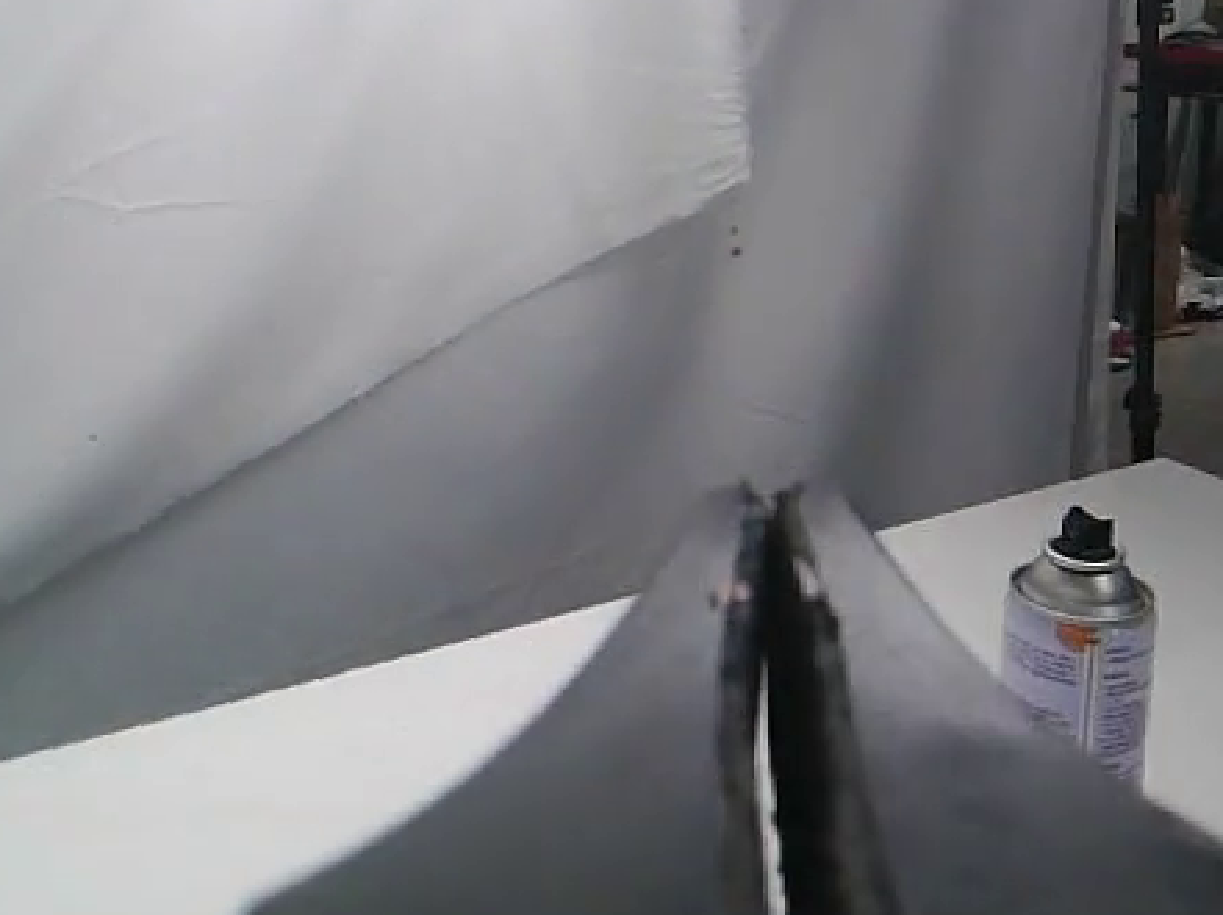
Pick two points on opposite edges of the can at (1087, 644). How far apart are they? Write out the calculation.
Actual size ≈ 5.7 cm
Edge pixels: (1006, 639), (1152, 649)
Apparent size = √((1152 - 1006)² + (649 - 639)²) = 146 px
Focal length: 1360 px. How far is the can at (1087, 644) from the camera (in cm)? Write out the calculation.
Depth = focal length · actual size / apparent size = 1360 · 5.7 / 146 = 53.1 cm
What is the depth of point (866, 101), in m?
1.236
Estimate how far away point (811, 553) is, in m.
0.102
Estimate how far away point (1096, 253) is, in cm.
145.4
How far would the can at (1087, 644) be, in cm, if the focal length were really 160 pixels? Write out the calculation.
Depth = focal length · actual size / apparent size = 160 · 5.7 / 146 = 6.2 cm
